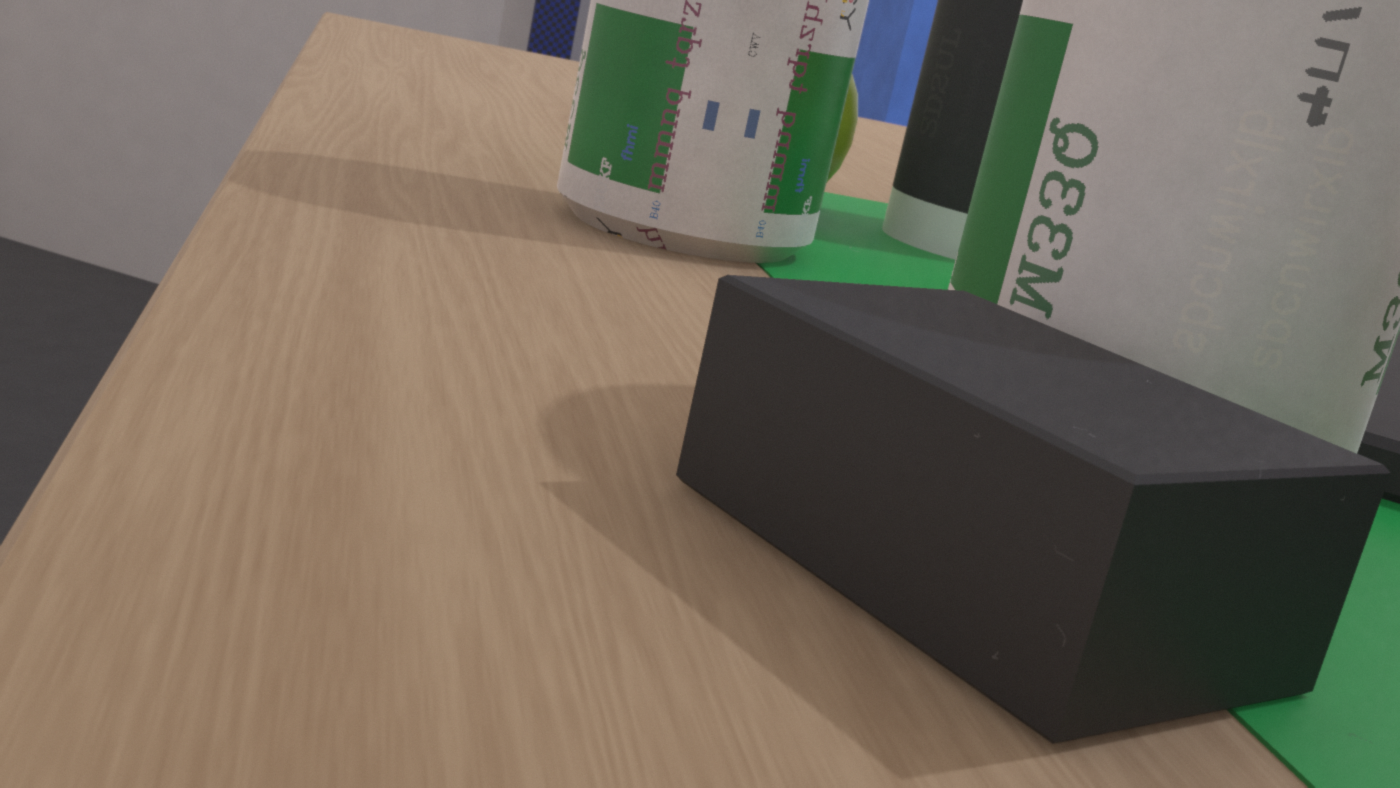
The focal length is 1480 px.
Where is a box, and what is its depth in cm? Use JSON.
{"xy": [1028, 500], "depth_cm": 16.1}
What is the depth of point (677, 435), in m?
0.238
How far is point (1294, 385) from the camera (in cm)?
22.6
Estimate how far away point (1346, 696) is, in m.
0.190
